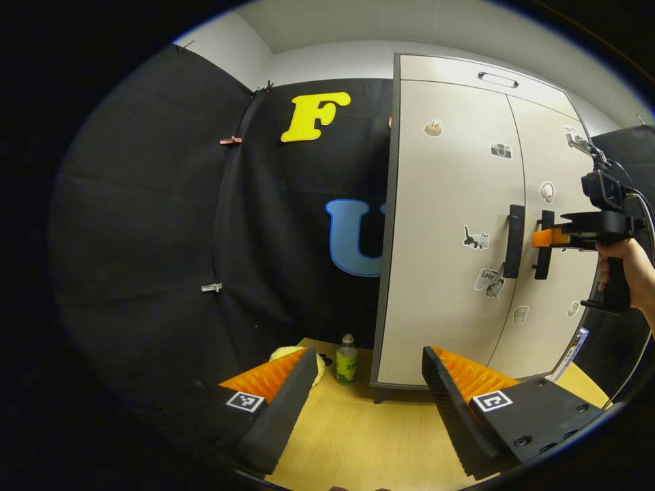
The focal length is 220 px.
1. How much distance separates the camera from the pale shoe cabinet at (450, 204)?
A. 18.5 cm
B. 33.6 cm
B.
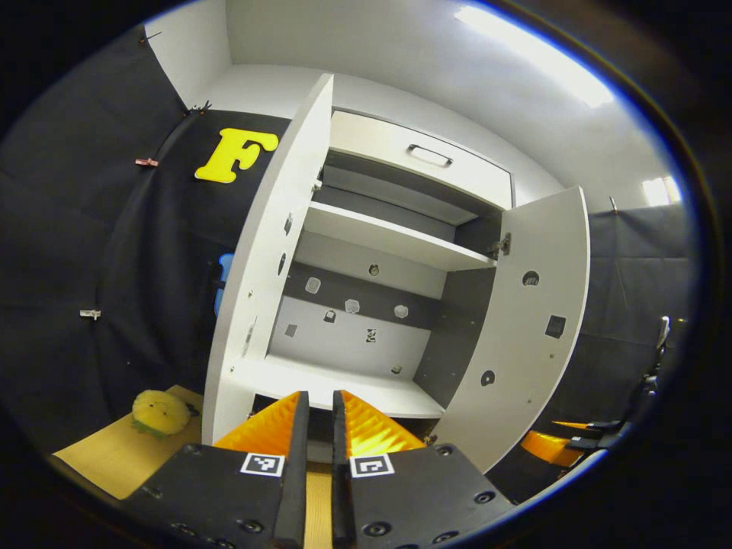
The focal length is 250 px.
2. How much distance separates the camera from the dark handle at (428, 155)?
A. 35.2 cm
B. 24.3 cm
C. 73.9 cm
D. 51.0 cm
D.
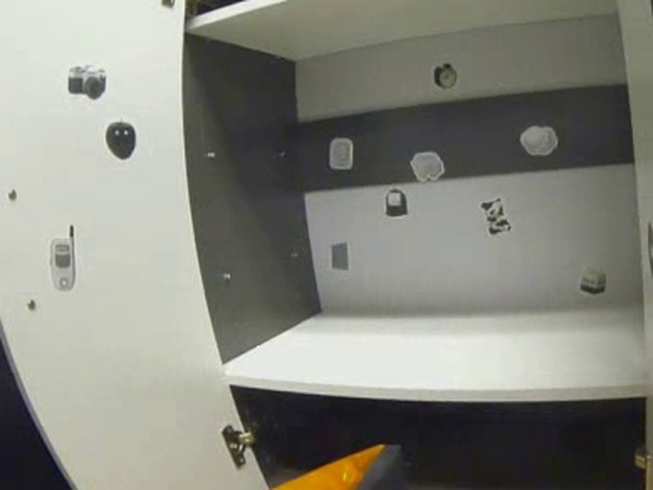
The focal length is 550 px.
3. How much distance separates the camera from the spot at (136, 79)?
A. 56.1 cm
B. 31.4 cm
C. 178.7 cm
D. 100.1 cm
A.
